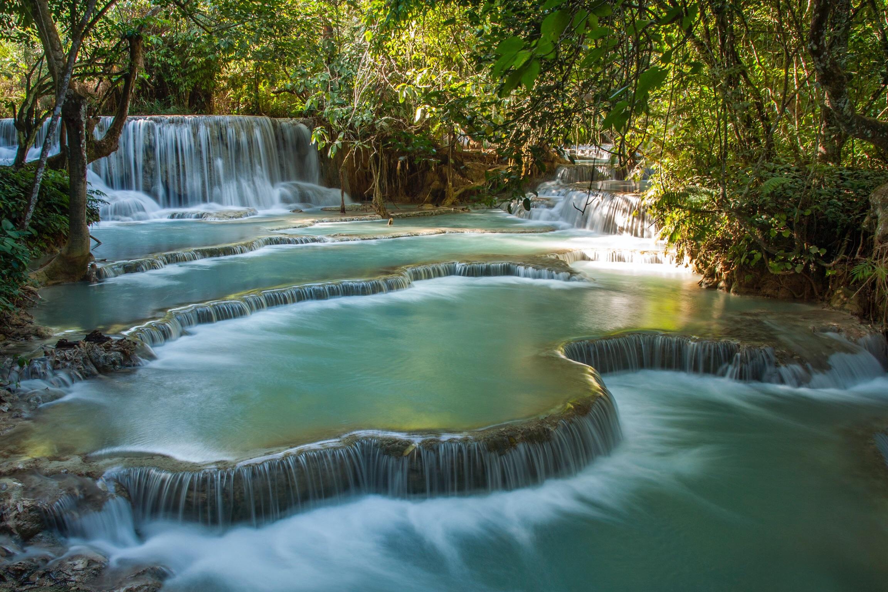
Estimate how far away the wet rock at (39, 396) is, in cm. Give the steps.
Opposite edges: (19, 396), (66, 393)
Real span ≈ 38.9 cm
Span in the image = √((66 - 19)² + (396 - 393)²) = 47 px
Focal length ≈ 650 px
Distance from the camera = focal length · real span / span in the image = 650 · 38.9 / 47 = 538.0 cm
